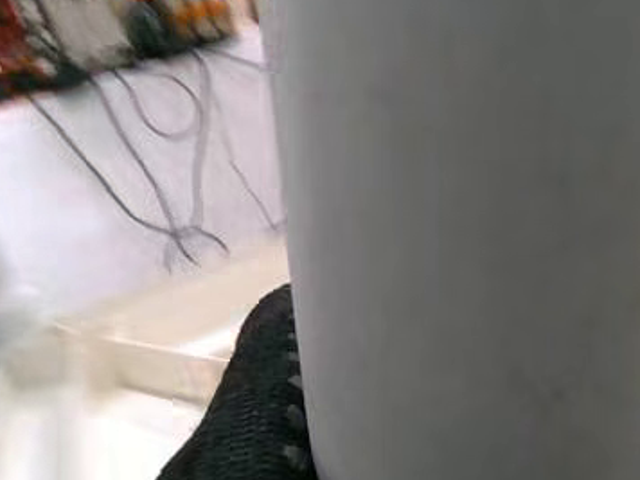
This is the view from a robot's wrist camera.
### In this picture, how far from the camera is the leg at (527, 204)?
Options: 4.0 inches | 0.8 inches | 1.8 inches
1.8 inches

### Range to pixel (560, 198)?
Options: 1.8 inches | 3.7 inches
1.8 inches

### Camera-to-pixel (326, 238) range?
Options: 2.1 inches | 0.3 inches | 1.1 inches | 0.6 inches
2.1 inches

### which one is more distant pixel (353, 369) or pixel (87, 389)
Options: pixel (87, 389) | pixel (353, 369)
pixel (87, 389)

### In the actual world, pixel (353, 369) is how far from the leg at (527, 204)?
0.7 inches

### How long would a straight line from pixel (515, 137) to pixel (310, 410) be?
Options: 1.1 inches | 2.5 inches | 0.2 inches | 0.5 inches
1.1 inches

